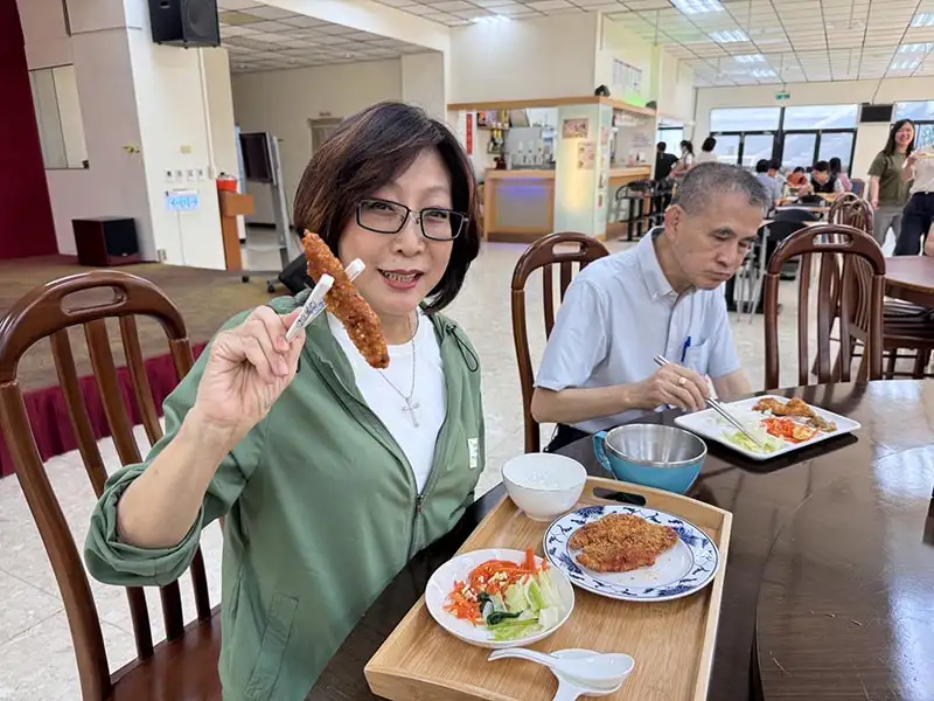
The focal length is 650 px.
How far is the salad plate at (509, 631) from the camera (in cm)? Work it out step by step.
Endpoints: (423, 598), (575, 598)
True size ≈ 18.1 cm
Size in the image = 575 - 423 = 152 px
Distance from the camera = focal length * true size / size in the image = 650 * 18.1 / 152 = 77.4 cm
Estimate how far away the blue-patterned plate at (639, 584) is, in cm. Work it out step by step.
Endpoints: (543, 545), (720, 561)
True size ≈ 23.3 cm
Size in the image = sqrt((720 - 543)^2 + (561 - 545)^2) = 178 px
Distance from the camera = focal length * true size / size in the image = 650 * 23.3 / 178 = 85.1 cm
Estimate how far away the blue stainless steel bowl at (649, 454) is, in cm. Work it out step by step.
Endpoints: (592, 439), (703, 465)
True size ≈ 21.4 cm
Size in the image = sqrt((703 - 592)^2 + (465 - 439)^2) = 114 px
Distance from the camera = focal length * true size / size in the image = 650 * 21.4 / 114 = 122.0 cm
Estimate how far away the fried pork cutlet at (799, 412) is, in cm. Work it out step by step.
Endpoints: (756, 404), (836, 428)
True size ≈ 18.7 cm
Size in the image = sqrt((836 - 756)^2 + (428 - 404)^2) = 84 px
Distance from the camera = focal length * true size / size in the image = 650 * 18.7 / 84 = 144.7 cm
